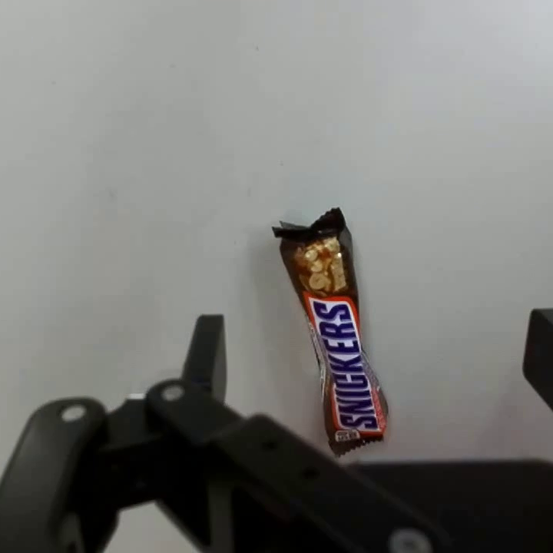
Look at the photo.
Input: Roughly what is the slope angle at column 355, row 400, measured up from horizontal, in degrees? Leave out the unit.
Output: 11
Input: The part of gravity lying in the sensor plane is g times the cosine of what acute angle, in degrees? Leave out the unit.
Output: 70
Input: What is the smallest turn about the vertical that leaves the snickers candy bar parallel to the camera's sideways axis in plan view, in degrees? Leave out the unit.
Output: 76
